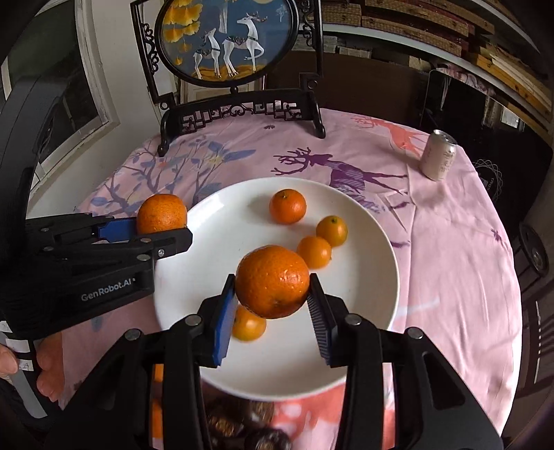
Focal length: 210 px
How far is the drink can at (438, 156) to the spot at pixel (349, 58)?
Around 83.5 centimetres, point to point.
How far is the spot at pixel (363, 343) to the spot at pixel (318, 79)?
Around 49.9 centimetres, point to point.
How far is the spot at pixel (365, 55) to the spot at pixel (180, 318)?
Around 126.4 centimetres, point to point.
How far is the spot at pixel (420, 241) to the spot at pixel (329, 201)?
Around 14.0 centimetres, point to point.
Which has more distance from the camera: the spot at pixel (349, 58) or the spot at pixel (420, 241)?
Looks like the spot at pixel (349, 58).
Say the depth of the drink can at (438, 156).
Roughly 28.9 centimetres from the viewpoint.
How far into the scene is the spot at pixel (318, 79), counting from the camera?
The spot at pixel (318, 79) sits about 39.0 centimetres away.
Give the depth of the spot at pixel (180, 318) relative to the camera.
About 18.4 centimetres.
